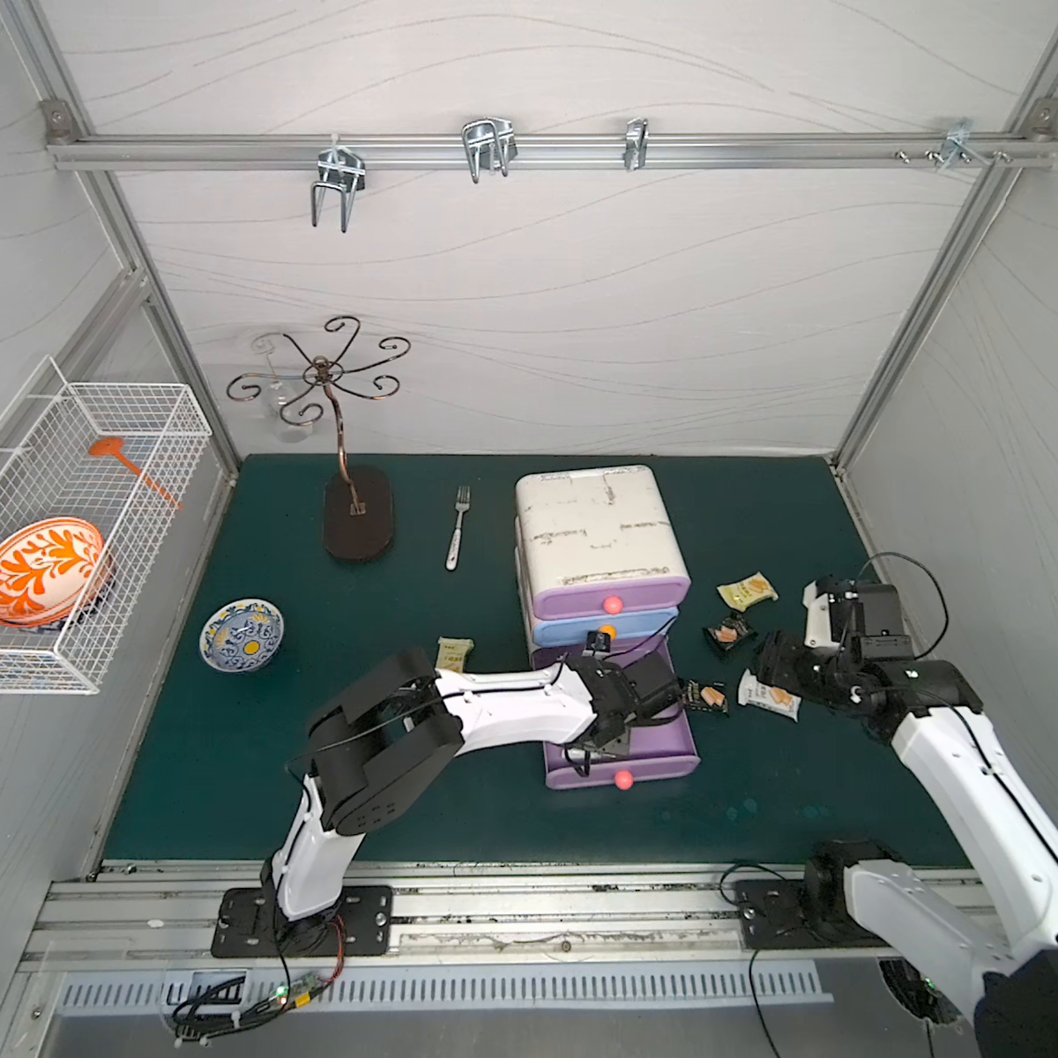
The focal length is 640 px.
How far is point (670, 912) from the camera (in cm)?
76.4
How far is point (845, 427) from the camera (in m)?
1.229
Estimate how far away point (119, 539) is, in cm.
63.1
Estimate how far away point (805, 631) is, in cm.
74.4
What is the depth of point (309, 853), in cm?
55.5
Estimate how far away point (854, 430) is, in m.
1.200
